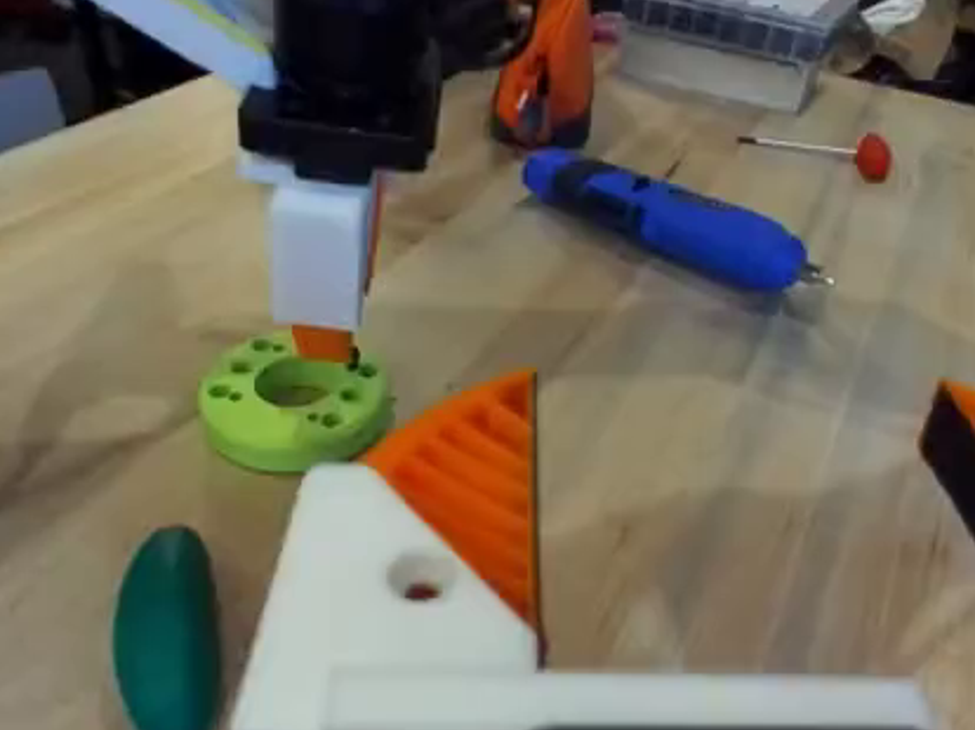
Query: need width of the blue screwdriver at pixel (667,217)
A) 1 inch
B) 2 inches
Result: B
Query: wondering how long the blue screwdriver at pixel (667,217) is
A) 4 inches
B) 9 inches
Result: B
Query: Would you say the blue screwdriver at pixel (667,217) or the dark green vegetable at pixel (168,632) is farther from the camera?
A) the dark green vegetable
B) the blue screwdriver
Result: B
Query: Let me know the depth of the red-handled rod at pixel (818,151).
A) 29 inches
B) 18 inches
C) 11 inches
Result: A
